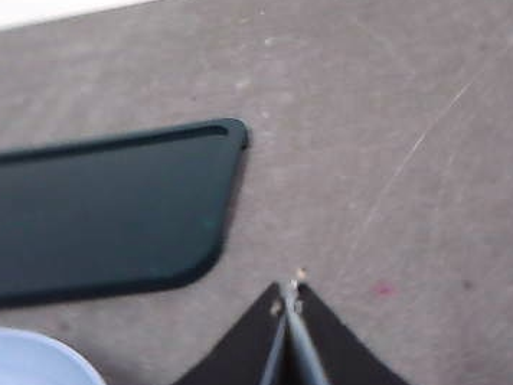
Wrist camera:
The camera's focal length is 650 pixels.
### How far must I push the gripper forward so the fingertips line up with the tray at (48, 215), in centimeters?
about 26.5 cm

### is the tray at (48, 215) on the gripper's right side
nope

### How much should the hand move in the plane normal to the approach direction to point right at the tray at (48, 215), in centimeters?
left: 15.0 cm and down: 9.9 cm

